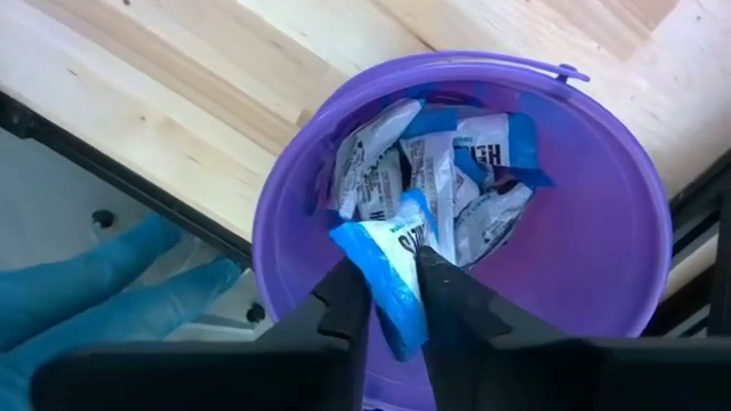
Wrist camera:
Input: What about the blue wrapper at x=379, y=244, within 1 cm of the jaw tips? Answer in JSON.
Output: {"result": false}
